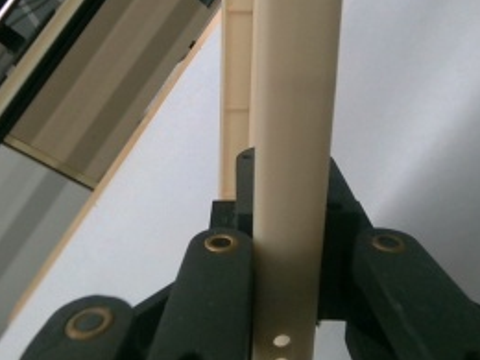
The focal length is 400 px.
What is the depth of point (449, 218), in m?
0.15
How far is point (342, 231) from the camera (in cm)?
8.1
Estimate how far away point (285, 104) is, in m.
0.07
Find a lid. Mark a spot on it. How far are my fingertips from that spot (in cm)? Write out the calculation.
Where the fingertips would meet: pixel (275, 183), depth ≈ 11.4 cm
Lid: pixel (296, 120), depth ≈ 6.6 cm
Ahead = object depth - fingertip depth = 6.6 - 11.4 = -4.8 cm
Right of the fingertips ≈ 0.0 cm
Down from the fingertips ≈ -1.3 cm
Distance = √(ahead² + right² + down²) = √((-4.8)² + 0.0² + (-1.3)²) = 5.0 cm
